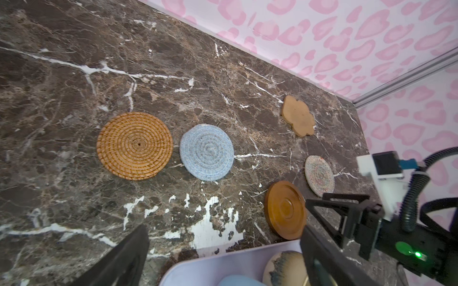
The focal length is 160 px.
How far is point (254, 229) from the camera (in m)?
0.30
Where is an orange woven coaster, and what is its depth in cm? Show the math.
Pixel: (134, 141)
Endpoints: (119, 176), (150, 115)
Size in pixels = √((150 − 119)² + (176 − 115)²) = 68 px
Physical size ≈ 10.4 cm
Distance from the camera = focal length × physical size ÷ size in pixels = 160 × 10.4 ÷ 68 = 24.5 cm
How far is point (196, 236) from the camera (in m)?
0.26
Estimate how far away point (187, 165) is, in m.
0.28
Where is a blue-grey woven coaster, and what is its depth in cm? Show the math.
Pixel: (205, 144)
Endpoints: (190, 129), (224, 175)
Size in pixels = √((224 − 190)² + (175 − 129)²) = 57 px
Physical size ≈ 10.4 cm
Distance from the camera = focal length × physical size ÷ size in pixels = 160 × 10.4 ÷ 57 = 29.2 cm
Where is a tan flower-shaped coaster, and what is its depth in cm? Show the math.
Pixel: (296, 115)
Endpoints: (284, 99), (313, 134)
Size in pixels = √((313 − 284)² + (134 − 99)²) = 45 px
Physical size ≈ 12.7 cm
Distance from the camera = focal length × physical size ÷ size in pixels = 160 × 12.7 ÷ 45 = 45.2 cm
